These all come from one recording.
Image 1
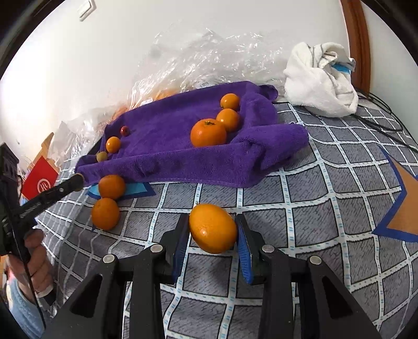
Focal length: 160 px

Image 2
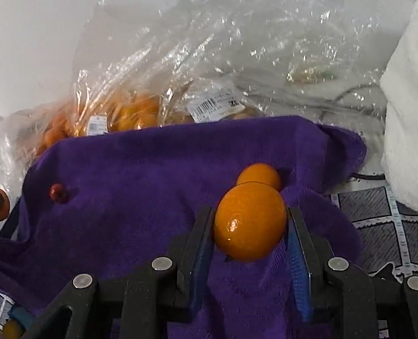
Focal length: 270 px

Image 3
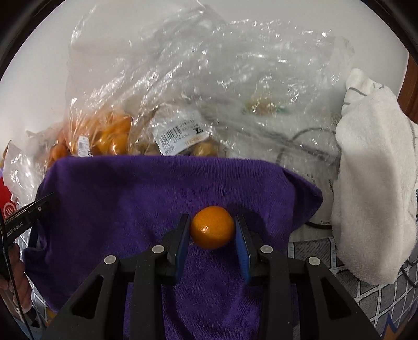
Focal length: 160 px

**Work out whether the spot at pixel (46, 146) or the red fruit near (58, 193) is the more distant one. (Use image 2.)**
the spot at pixel (46, 146)

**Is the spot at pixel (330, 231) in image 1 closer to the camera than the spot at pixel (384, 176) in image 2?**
yep

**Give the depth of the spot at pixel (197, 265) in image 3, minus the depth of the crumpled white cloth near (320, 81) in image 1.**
-4 cm

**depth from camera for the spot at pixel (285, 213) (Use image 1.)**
about 12 cm

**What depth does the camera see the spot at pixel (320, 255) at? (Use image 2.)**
about 8 cm

